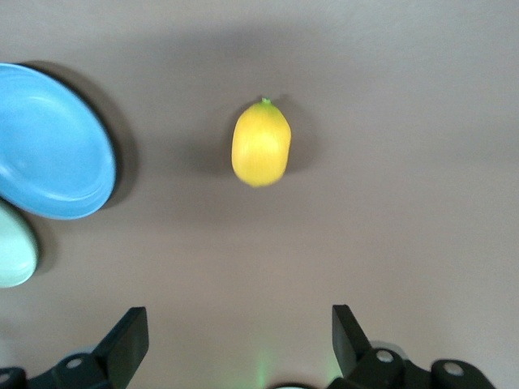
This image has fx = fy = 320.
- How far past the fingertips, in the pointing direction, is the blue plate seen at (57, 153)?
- 0.253 meters
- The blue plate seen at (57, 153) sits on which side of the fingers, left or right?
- Left
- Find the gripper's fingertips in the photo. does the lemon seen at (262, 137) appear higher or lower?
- Higher
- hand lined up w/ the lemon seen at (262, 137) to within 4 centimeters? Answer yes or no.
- No
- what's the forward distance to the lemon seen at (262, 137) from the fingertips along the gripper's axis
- 0.150 meters
